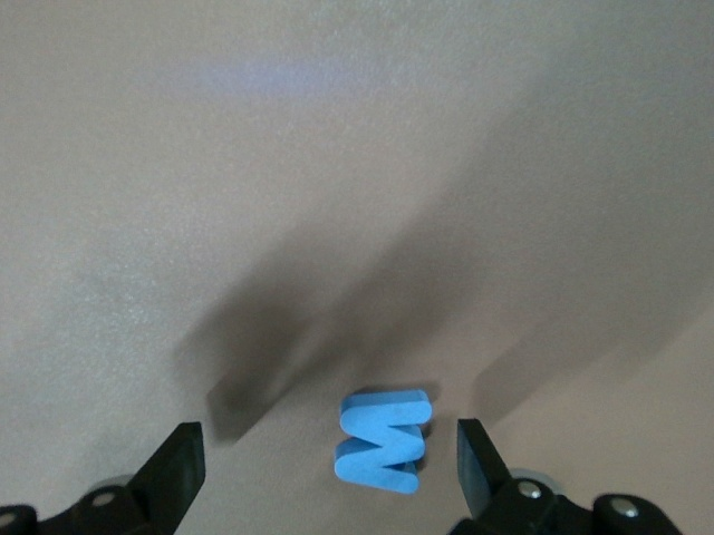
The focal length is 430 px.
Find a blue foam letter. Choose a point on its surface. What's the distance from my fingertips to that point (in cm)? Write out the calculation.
Where the fingertips would meet: pixel (331, 426), depth ~ 16.4 cm
Blue foam letter: pixel (383, 420), depth ~ 14.8 cm
Forward = object depth - fingertip depth = 14.8 - 16.4 = -1.6 cm
Right of the fingertips ~ 1.9 cm
Down from the fingertips ~ -0.8 cm
Distance = sqrt(forward**2 + right**2 + down**2) = sqrt((-1.6)**2 + 1.9**2 + (-0.8)**2) = 2.6 cm
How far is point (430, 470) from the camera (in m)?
0.164
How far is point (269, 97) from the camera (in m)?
0.128
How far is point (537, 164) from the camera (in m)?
0.137
